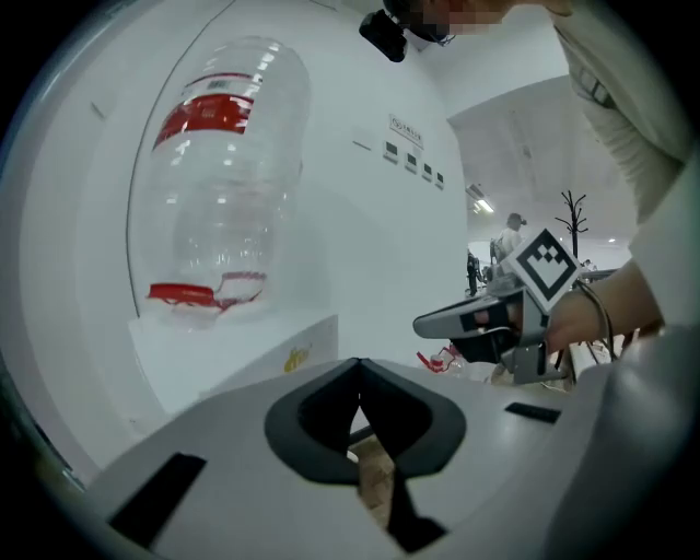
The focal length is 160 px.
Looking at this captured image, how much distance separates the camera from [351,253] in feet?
1.856

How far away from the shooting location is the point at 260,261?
41.5cm

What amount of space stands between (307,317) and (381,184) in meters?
0.580

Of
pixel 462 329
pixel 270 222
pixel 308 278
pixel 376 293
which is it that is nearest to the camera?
pixel 462 329

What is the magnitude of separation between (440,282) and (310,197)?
78.4 cm

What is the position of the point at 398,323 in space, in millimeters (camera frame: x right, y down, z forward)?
(209, 198, 708)

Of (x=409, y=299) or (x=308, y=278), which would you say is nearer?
(x=308, y=278)

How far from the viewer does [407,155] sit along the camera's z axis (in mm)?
686

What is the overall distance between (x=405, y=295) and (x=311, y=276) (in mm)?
433

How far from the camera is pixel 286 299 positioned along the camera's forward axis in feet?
1.517

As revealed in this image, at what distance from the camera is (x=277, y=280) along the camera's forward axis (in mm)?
445

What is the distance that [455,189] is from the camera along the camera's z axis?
937mm

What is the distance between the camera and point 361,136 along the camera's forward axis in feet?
1.796

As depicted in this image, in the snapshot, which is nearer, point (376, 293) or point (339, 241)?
point (339, 241)

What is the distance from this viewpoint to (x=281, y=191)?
427 mm

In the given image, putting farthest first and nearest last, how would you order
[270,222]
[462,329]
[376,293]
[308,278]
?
1. [376,293]
2. [308,278]
3. [270,222]
4. [462,329]

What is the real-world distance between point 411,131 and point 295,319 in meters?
1.087

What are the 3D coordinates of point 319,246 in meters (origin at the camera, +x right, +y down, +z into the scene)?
(-0.100, -0.102, 0.506)

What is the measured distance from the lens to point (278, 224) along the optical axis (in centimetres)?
43.4

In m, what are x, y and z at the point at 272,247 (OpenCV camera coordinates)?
(-0.220, -0.088, 0.431)

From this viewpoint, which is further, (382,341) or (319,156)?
(382,341)

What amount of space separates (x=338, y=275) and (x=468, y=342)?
0.431m

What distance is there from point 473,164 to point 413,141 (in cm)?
376.7
